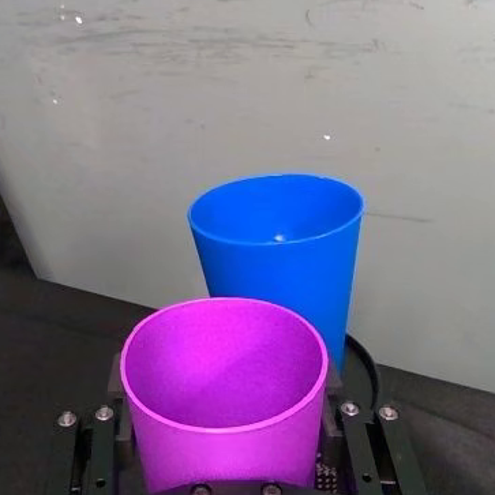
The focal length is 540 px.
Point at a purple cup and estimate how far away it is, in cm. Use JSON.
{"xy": [224, 409], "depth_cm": 16.2}
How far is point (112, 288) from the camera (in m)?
0.930
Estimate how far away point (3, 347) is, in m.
0.429
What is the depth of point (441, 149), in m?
0.528
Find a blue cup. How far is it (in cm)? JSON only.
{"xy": [276, 250], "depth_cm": 18.0}
